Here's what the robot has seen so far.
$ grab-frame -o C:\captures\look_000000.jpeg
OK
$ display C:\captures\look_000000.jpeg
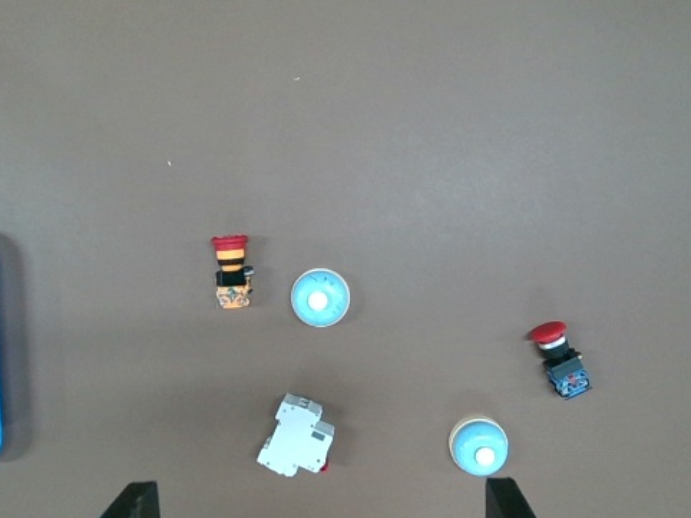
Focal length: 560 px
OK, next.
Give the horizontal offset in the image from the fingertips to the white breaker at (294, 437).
left 5.4 centimeters
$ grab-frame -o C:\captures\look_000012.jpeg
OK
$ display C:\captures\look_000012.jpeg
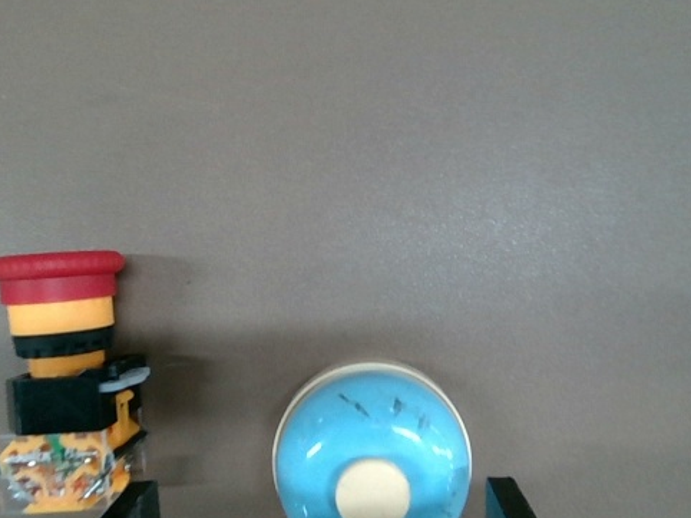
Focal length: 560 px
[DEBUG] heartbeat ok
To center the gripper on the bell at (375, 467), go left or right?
right
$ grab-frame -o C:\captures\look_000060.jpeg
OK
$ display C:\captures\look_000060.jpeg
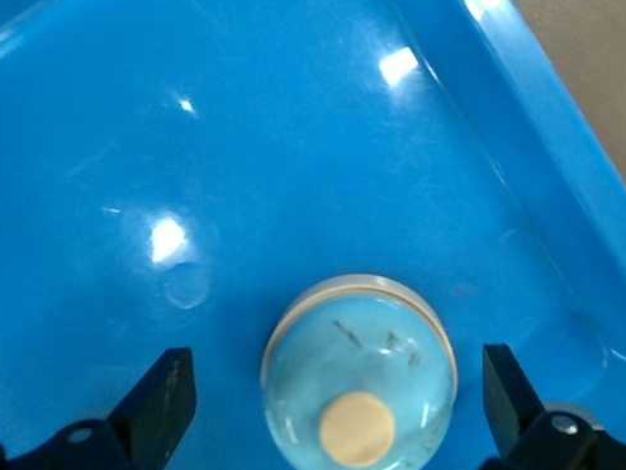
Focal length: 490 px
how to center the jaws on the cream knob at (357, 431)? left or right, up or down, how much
right 0.7 centimeters and down 0.8 centimeters
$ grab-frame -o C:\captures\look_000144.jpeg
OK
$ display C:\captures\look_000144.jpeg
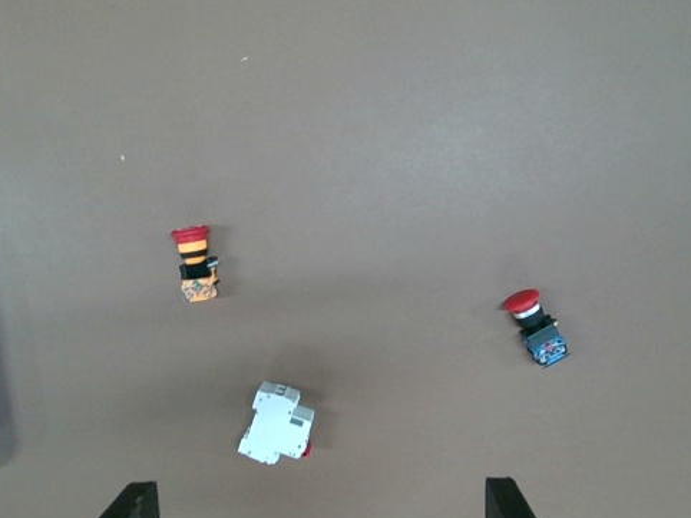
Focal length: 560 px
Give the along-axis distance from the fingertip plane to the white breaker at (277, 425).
41.3 centimeters
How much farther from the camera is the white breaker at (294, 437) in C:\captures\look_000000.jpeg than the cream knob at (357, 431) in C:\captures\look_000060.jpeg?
45.6 centimeters
